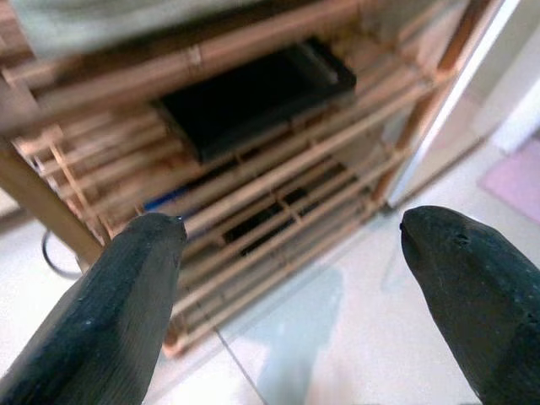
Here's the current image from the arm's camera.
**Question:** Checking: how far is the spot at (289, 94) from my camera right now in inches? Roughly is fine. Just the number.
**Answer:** 18

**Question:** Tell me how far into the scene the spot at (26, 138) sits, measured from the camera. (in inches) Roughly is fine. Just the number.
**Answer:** 8

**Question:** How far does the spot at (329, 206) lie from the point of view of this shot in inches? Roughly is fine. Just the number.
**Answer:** 26

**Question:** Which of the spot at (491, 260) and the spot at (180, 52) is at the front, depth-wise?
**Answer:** spot at (491, 260)

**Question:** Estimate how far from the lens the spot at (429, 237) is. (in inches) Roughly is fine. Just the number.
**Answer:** 3

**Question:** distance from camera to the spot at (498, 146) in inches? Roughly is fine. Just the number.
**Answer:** 43

